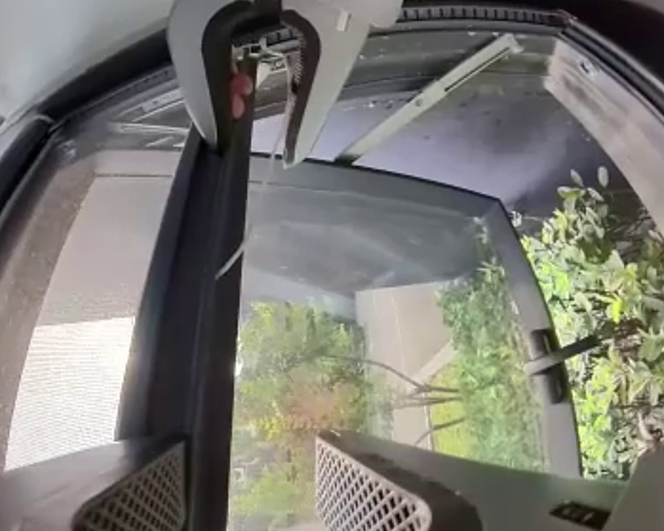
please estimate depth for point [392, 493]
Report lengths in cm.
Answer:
6.8
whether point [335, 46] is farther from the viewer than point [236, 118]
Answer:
No
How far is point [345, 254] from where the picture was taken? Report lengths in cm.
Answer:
45.3
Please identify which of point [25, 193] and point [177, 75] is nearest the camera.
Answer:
point [177, 75]
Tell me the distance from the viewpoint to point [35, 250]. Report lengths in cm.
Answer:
23.2
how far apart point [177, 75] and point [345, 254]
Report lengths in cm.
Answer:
34.9
